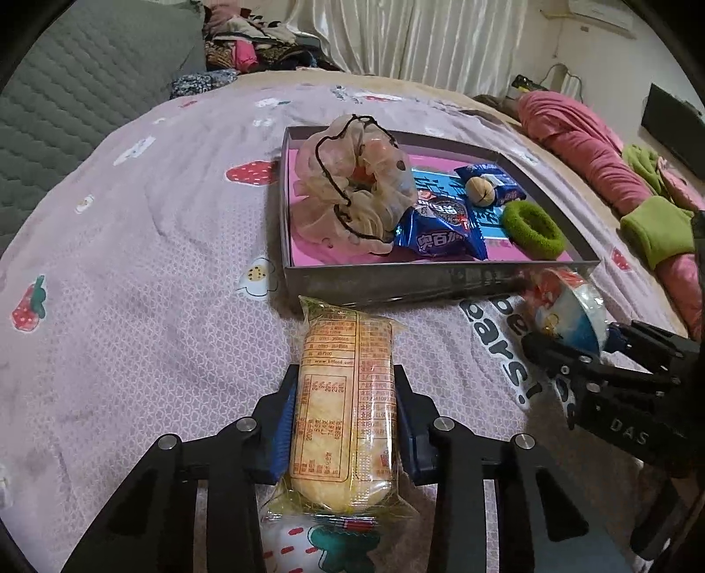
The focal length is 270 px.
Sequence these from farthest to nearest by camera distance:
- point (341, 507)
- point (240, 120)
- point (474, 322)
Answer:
1. point (240, 120)
2. point (474, 322)
3. point (341, 507)

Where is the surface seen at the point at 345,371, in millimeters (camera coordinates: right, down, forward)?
(-1, 26, 101)

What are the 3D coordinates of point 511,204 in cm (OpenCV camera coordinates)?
(16.9, -10.0, 23.2)

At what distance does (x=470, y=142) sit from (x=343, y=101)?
265 mm

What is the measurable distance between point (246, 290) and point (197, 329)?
37mm

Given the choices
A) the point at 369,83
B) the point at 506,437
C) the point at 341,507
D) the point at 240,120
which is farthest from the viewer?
the point at 369,83

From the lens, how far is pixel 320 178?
0.16 metres

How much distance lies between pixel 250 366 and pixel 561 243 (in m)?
0.29

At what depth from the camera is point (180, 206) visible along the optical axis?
19.2 cm

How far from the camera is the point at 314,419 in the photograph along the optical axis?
0.287 ft

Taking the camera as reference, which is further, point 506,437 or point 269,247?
point 269,247

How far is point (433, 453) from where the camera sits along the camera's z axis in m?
0.07

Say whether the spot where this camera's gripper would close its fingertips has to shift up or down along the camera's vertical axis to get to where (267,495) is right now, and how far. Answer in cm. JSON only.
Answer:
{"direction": "down", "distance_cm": 3.2}

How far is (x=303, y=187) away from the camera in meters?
0.17

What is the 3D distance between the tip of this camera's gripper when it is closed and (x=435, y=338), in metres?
0.06

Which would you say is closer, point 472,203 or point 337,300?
point 337,300

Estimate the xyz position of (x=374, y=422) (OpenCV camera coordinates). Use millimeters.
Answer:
(9, 42, 88)

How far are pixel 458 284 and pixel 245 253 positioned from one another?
0.454 feet

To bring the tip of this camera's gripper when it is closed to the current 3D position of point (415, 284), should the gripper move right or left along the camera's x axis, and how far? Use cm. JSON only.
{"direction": "right", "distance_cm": 3.9}

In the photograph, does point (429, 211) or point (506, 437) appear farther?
point (429, 211)

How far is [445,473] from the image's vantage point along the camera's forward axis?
60 mm

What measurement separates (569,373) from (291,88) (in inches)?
29.31

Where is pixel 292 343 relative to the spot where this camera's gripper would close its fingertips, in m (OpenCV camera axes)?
(-0.028, -0.014, 0.005)

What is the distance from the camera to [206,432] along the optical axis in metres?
0.10

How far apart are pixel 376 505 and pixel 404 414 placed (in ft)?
0.11

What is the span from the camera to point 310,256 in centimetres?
17.1

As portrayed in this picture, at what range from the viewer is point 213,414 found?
0.334 feet
